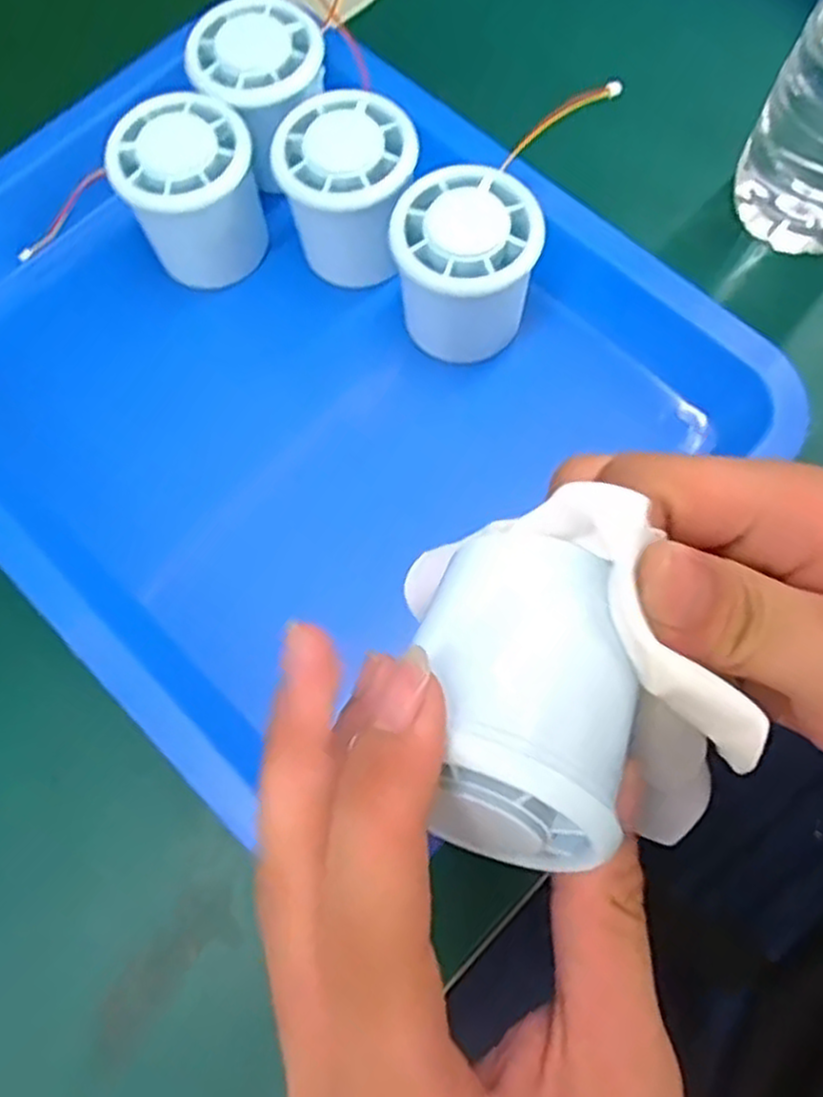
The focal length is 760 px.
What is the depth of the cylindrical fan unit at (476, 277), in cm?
30.9
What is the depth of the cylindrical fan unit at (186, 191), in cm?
32.7
